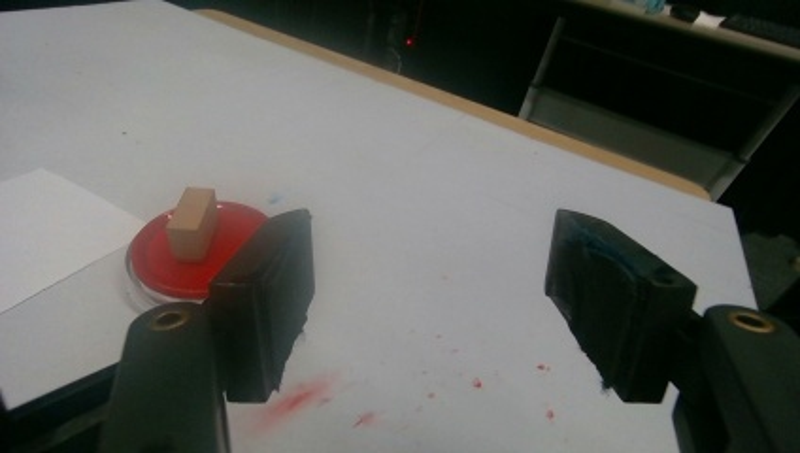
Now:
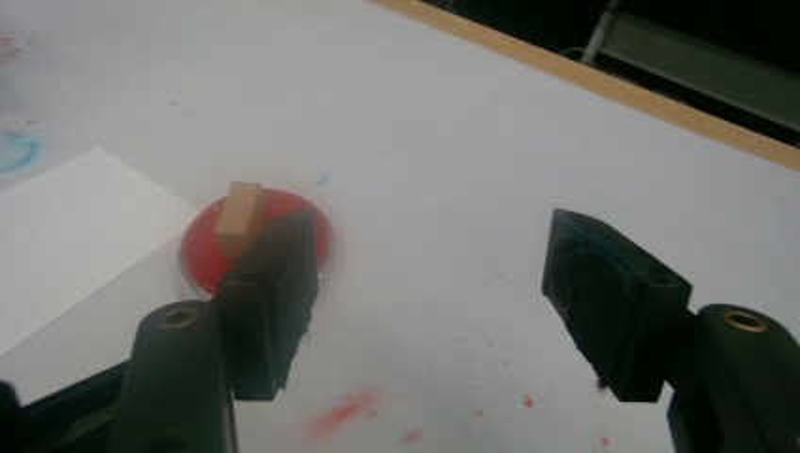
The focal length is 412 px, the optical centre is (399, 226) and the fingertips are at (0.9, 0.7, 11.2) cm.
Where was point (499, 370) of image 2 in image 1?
[449, 358]
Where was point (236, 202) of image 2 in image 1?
[189, 205]
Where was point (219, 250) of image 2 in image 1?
[171, 253]
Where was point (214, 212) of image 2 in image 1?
[165, 219]
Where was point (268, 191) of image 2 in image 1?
[221, 203]
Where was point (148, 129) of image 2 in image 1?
[97, 153]
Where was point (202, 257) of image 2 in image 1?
[152, 261]
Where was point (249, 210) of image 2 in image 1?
[201, 214]
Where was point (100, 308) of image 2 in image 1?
[35, 314]
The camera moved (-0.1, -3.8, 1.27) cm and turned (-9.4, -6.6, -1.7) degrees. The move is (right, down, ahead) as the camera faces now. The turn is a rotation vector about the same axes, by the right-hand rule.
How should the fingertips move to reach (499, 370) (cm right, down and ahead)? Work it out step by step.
Same point in image 1: (449, 358)
Lens distortion: small
Corrected for the turn = (449, 358) rotated by (9.4, 6.6, 1.7) degrees = (492, 290)
Disparity in y = 290 − 370 = -80 px
Pixels from centre = 290 − 226 = 64 px
Depth = (focal length × move down − pixels from centre × move ahead) ÷ disparity = (412 × (-3.8) − 64 × 1.27) ÷ (-80) = (-1565.6 − 81.28) ÷ (-80) = -1646.88 ÷ (-80) = 20.6 cm
Right of the camera = (x − centre x) × depth ÷ focal length = (499 − 399) × 20.6 ÷ 412 = 5.0 cm
Down from the camera = (y − centre y) × depth ÷ focal length = (370 − 226) × 20.6 ÷ 412 = 7.2 cm
From the fingertips = (right, down, depth) − fingertips = (5.0, 7.2, 20.6) − (0.9, 0.7, 11.2) = (4.1, 6.5, 9.4) cm
Between the fingers? no
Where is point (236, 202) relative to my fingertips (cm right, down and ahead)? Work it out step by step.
Same point in image 1: (189, 205)
Lens distortion: small
Corrected for the turn = (189, 205) rotated by (9.4, 6.6, 1.7) degrees = (243, 133)
Disparity in y = 133 − 202 = -69 px
Pixels from centre = 133 − 226 = -93 px
Depth = (focal length × move down − pixels from centre × move ahead) ÷ disparity = (412 × (-3.8) − (-93) × 1.27) ÷ (-69) = (-1565.6 − (-118.11)) ÷ (-69) = -1447.49 ÷ (-69) = 21.0 cm
Right of the camera = (x − centre x) × depth ÷ focal length = (236 − 399) × 21.0 ÷ 412 = -8.3 cm
Down from the camera = (y − centre y) × depth ÷ focal length = (202 − 226) × 21.0 ÷ 412 = -1.2 cm
From the fingertips = (right, down, depth) − fingertips = (-8.3, -1.2, 21.0) − (0.9, 0.7, 11.2) = (-9.2, -1.9, 9.8) cm
Between the fingers? no
